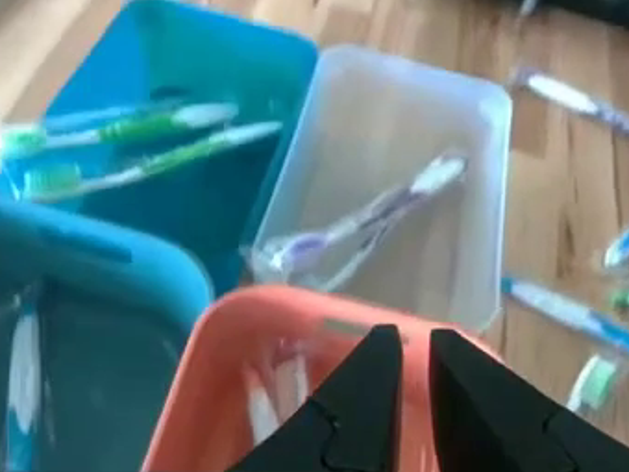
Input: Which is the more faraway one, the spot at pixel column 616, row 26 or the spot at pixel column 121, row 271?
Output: The spot at pixel column 616, row 26.
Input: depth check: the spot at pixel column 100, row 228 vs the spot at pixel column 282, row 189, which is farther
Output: The spot at pixel column 282, row 189.
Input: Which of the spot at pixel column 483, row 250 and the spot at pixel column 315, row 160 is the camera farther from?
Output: The spot at pixel column 315, row 160.
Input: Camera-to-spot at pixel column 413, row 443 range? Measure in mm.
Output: 309 mm.
